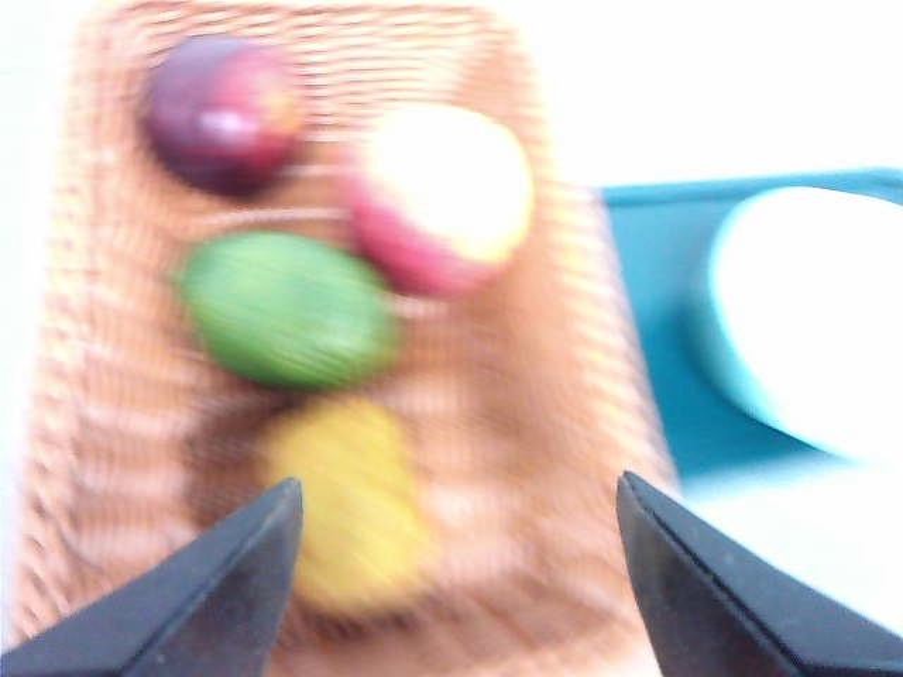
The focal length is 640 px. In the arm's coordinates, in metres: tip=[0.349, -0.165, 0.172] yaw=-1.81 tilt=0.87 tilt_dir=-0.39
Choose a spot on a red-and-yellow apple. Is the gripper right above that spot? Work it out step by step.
Red-and-yellow apple: pixel (445, 196)
Where the gripper would land: (413, 573)
Offset right in the image ≈ 0.004 m
Offset up in the image ≈ 0.124 m
Image right, in the arm's axes = (cos(yaw), sin(yaw)) = (cos(-1.81), sin(-1.81)) = (-0.237, -0.972)
Image up, in the arm's axes = (-sin(yaw), cos(yaw)) = (0.972, -0.237)
Move = offset right × image right + offset up × image up = 0.004 × (-0.237, -0.972) + 0.124 × (0.972, -0.237) = (0.120, -0.033) m
Goal = tip + move = (0.349, -0.165) + (0.120, -0.033) = (0.469, -0.198) m
Length of the move = √(0.120² + (-0.033)²) = 0.124 m
Lined up (within 0.02 m)? 0.124 ≥ 0.02, so no
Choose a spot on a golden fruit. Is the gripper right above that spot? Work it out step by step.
Golden fruit: pixel (346, 514)
Where the gripper would land: (413, 573)
Offset right in the image ≈ -0.024 m
Offset up in the image ≈ 0.017 m
Image right, in the arm's axes = (cos(yaw), sin(yaw)) = (cos(-1.81), sin(-1.81)) = (-0.237, -0.972)
Image up, in the arm's axes = (-sin(yaw), cos(yaw)) = (0.972, -0.237)
Move = offset right × image right + offset up × image up = -0.024 × (-0.237, -0.972) + 0.017 × (0.972, -0.237) = (0.022, 0.019) m
Goal = tip + move = (0.349, -0.165) + (0.022, 0.019) = (0.371, -0.146) m
Length of the move = √(0.022² + 0.019²) = 0.029 m
Lined up (within 0.02 m)? 0.029 ≥ 0.02, so no
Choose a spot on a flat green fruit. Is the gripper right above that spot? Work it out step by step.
Flat green fruit: pixel (289, 309)
Where the gripper would land: (413, 573)
Offset right in the image ≈ -0.048 m
Offset up in the image ≈ 0.083 m
Image right, in the arm's axes = (cos(yaw), sin(yaw)) = (cos(-1.81), sin(-1.81)) = (-0.237, -0.972)
Image up, in the arm's axes = (-sin(yaw), cos(yaw)) = (0.972, -0.237)
Move = offset right × image right + offset up × image up = -0.048 × (-0.237, -0.972) + 0.083 × (0.972, -0.237) = (0.092, 0.027) m
Goal = tip + move = (0.349, -0.165) + (0.092, 0.027) = (0.441, -0.138) m
Length of the move = √(0.092² + 0.027²) = 0.096 m
Lined up (within 0.02 m)? 0.096 ≥ 0.02, so no
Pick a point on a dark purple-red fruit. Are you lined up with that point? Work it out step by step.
Dark purple-red fruit: pixel (219, 114)
Where the gripper would land: (413, 573)
Offset right in the image ≈ -0.081 m
Offset up in the image ≈ 0.156 m
Image right, in the arm's axes = (cos(yaw), sin(yaw)) = (cos(-1.81), sin(-1.81)) = (-0.237, -0.972)
Image up, in the arm's axes = (-sin(yaw), cos(yaw)) = (0.972, -0.237)
Move = offset right × image right + offset up × image up = -0.081 × (-0.237, -0.972) + 0.156 × (0.972, -0.237) = (0.171, 0.042) m
Goal = tip + move = (0.349, -0.165) + (0.171, 0.042) = (0.520, -0.123) m
Length of the move = √(0.171² + 0.042²) = 0.176 m
Lined up (within 0.02 m)? 0.176 ≥ 0.02, so no
